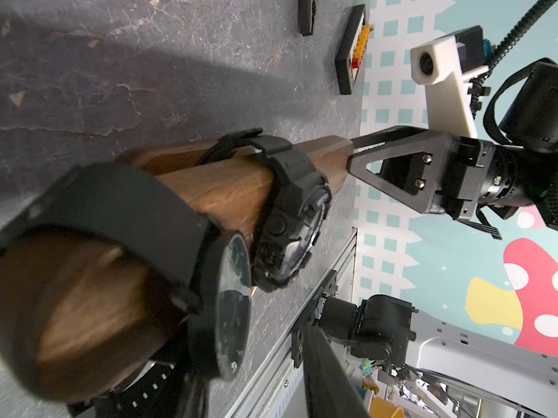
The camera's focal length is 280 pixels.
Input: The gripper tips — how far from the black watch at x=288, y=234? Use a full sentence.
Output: The separation between the fingertips and the black watch at x=288, y=234 measures 3.9 cm.
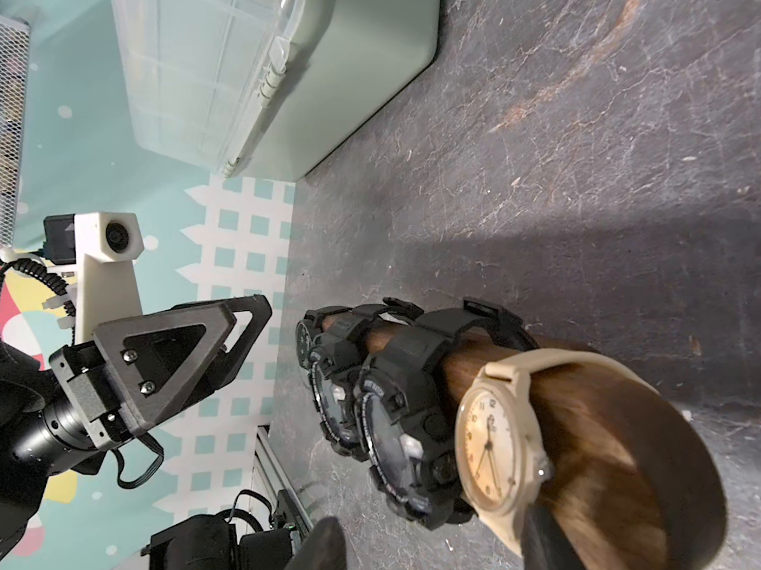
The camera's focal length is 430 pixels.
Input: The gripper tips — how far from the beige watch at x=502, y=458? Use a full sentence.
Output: The separation between the fingertips and the beige watch at x=502, y=458 measures 2.5 cm.
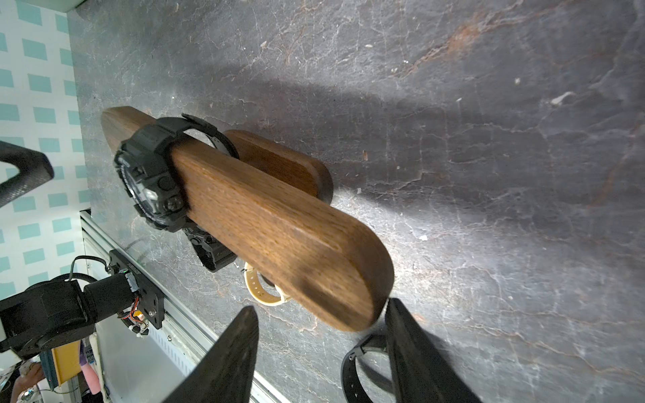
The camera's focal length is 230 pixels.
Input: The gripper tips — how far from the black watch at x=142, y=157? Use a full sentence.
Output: The separation between the fingertips and the black watch at x=142, y=157 measures 12.8 cm.
